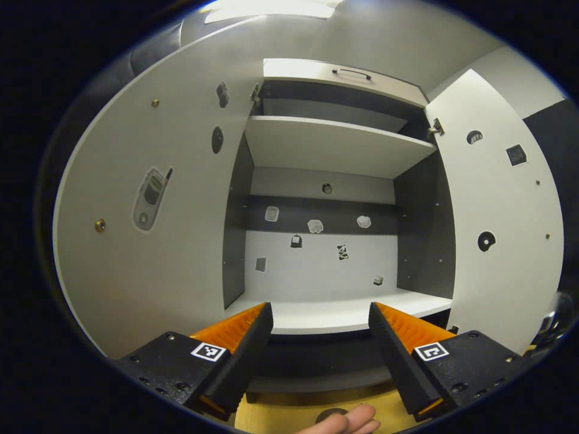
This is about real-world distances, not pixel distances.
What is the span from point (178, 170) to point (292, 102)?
464 mm

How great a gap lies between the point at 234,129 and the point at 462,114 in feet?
1.54

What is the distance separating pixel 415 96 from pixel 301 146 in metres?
0.40

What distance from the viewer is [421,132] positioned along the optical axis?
40.0 cm

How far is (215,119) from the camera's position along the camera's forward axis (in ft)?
0.63

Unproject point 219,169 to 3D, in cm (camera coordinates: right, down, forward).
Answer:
(-9.6, -7.1, 24.0)

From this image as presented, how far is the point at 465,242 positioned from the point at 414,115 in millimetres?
438

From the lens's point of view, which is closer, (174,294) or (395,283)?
(174,294)

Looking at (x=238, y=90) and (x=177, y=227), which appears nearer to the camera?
(x=177, y=227)

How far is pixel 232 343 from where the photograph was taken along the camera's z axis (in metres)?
0.09

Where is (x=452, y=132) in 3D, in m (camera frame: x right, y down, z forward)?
(0.356, -0.228, 0.278)

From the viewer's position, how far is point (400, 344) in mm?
68

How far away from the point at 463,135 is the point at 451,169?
97 mm

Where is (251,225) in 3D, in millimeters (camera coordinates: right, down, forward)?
(-110, 28, 550)

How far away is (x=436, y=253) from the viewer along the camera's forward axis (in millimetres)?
350

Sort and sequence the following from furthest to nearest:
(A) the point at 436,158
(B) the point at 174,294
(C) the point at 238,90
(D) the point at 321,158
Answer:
(D) the point at 321,158, (A) the point at 436,158, (C) the point at 238,90, (B) the point at 174,294

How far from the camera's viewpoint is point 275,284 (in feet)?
1.71

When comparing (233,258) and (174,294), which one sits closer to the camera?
(174,294)

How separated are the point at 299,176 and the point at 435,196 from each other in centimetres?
39.4

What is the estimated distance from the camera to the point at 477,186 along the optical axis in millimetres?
227

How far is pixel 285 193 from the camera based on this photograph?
1.874 feet

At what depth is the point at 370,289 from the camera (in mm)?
513

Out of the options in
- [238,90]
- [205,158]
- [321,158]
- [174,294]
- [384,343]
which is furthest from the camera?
[321,158]
